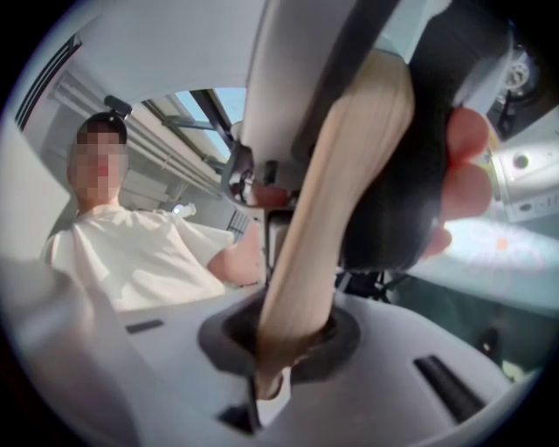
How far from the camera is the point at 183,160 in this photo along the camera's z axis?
10.559 feet

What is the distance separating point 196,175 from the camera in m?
4.083

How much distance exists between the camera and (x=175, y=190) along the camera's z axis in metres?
3.976

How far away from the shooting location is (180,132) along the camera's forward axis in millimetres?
2497

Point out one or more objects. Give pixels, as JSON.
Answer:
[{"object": "handle", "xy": [341, 201]}]

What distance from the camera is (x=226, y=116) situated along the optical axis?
142.9 cm
